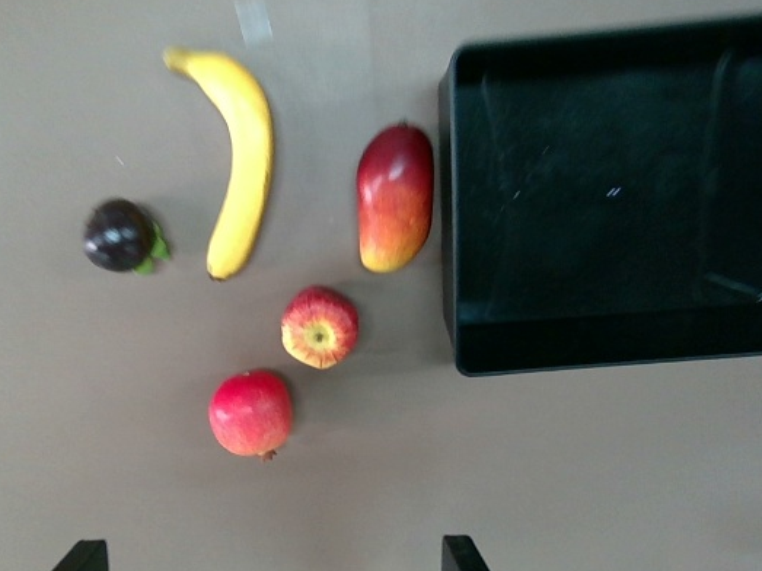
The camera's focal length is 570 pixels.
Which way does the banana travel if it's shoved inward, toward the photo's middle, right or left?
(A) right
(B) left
(A)
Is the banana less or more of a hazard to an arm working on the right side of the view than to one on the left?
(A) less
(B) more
(A)
